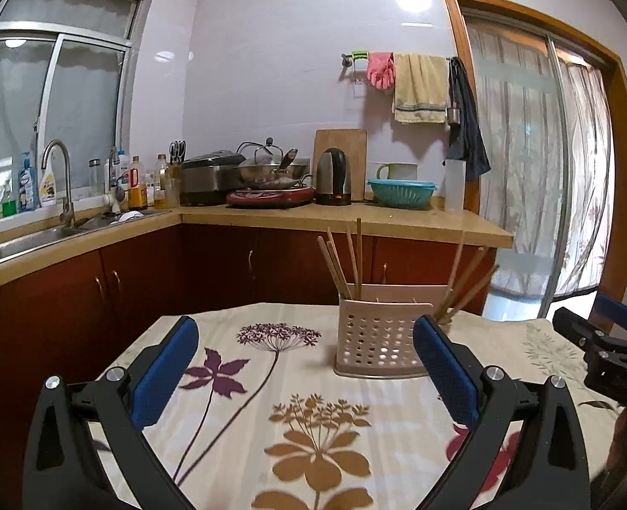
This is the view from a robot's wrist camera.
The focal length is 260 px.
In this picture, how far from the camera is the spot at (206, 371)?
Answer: Close to 399 millimetres.
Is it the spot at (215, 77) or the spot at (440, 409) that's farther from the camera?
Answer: The spot at (215, 77) is deeper.
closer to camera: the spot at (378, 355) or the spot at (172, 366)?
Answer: Pretty sure it's the spot at (172, 366).
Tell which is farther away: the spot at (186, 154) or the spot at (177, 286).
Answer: The spot at (186, 154) is more distant.
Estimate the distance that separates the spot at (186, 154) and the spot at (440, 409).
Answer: approx 1829 millimetres
